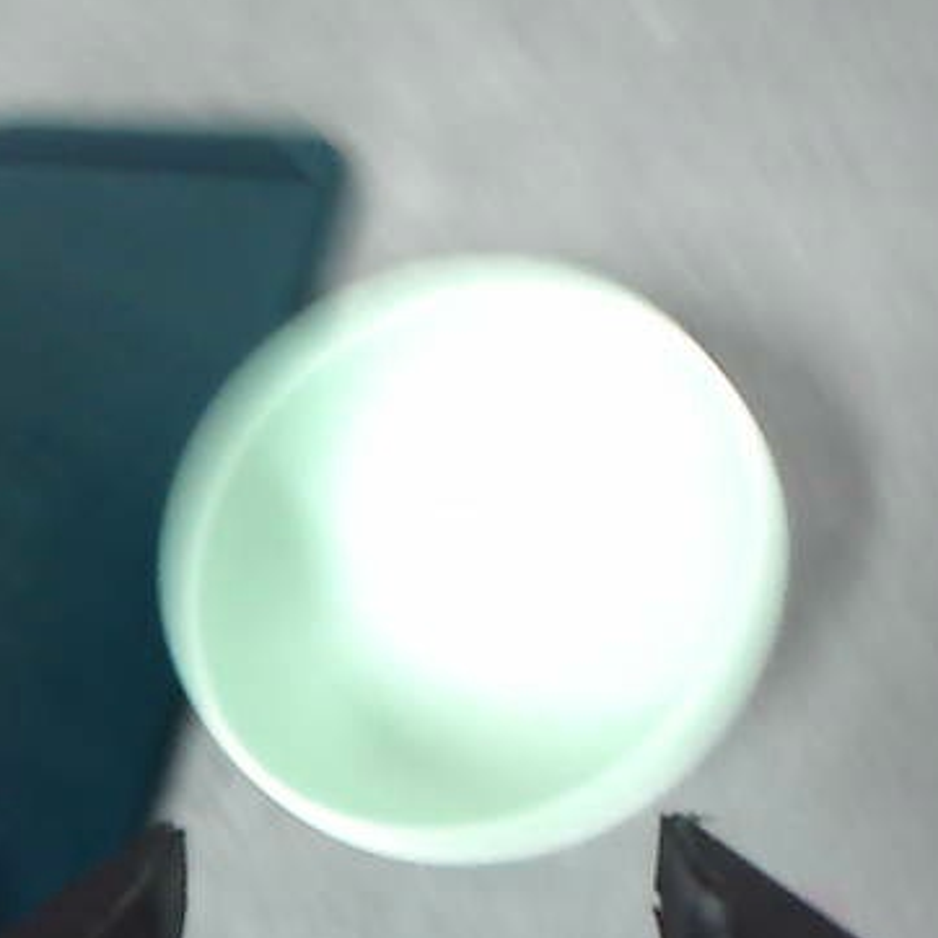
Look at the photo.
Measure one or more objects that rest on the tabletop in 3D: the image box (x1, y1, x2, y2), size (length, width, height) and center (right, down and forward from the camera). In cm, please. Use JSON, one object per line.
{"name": "light green bowl", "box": [161, 257, 788, 863], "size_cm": [14.4, 14.0, 4.7], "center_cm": [-0.1, 2.2, 28.6]}

